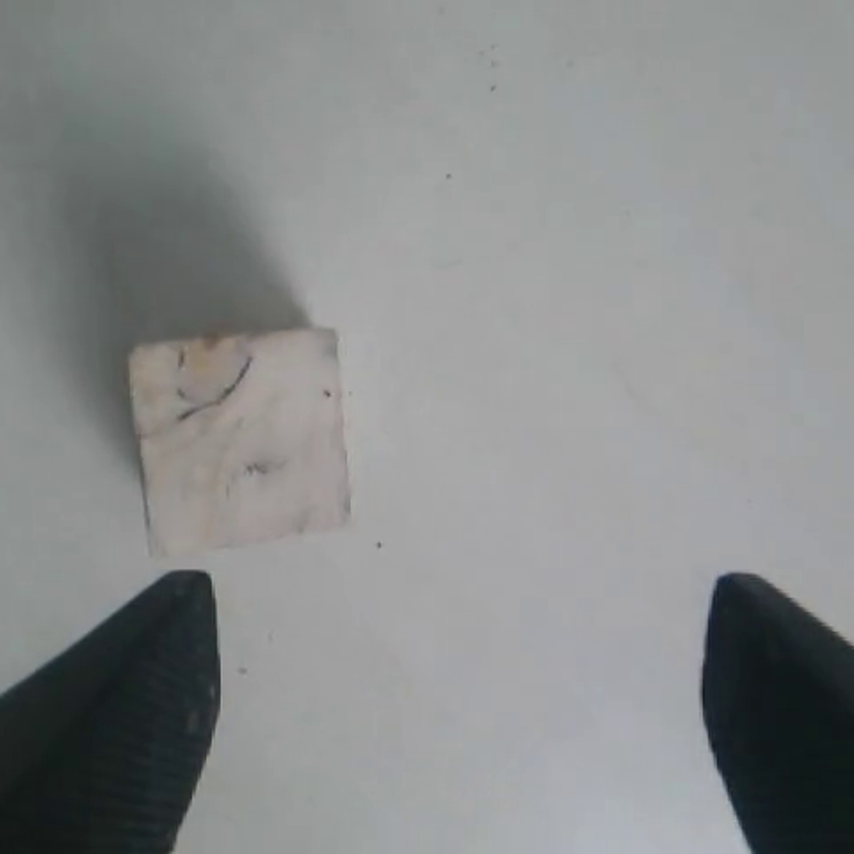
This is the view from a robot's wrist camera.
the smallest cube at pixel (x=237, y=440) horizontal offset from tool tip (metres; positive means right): -0.042
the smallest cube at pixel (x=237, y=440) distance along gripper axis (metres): 0.054
